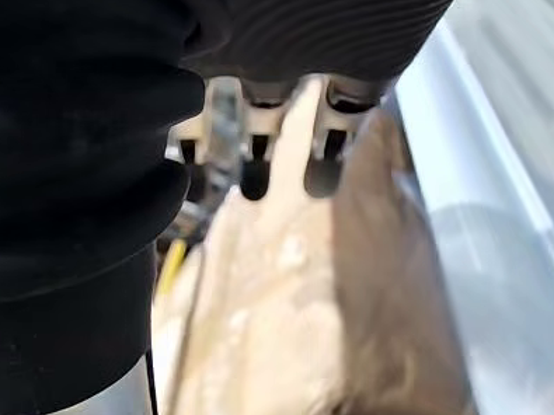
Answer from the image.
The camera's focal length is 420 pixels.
What distance separates the surface at (58, 390) from the camera? Measure in cm. No need to be exact. -> 6 cm.
So how far is the surface at (56, 248) from the surface at (331, 180)? Measure in cm. No need to be exact. -> 11 cm.
From this vantage point, how far off is the surface at (56, 248)? Measure in cm. No need to be exact. -> 5 cm.
What is the depth value of the surface at (375, 25)? Measure in cm. No need to be exact. -> 8 cm.
Depth reading at the surface at (115, 352)? Measure in cm. No need to be exact. -> 6 cm.
